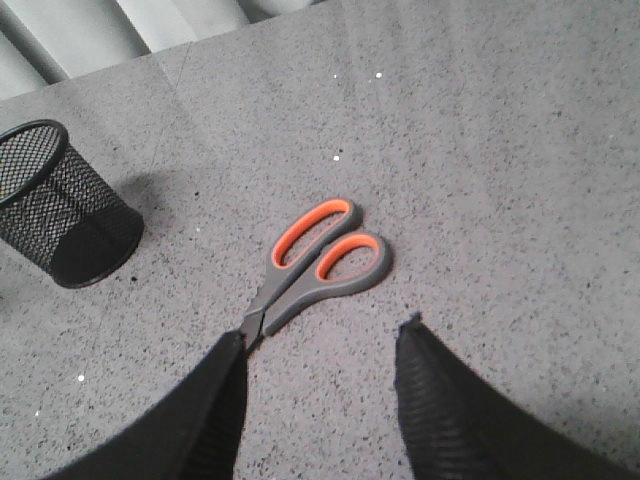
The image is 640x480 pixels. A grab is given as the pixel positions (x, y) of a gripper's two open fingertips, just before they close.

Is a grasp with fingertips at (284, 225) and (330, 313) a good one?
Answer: Yes

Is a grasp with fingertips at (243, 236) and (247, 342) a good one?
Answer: No

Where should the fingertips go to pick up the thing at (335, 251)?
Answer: [[257, 275], [374, 226]]

